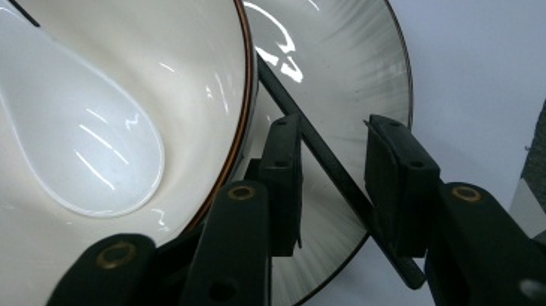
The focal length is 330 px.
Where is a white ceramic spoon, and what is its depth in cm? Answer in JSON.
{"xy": [89, 139], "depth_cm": 11.7}
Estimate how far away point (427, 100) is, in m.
0.155
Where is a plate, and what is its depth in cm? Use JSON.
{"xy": [139, 6], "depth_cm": 12.1}
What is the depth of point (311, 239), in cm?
13.1
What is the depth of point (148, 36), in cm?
12.9
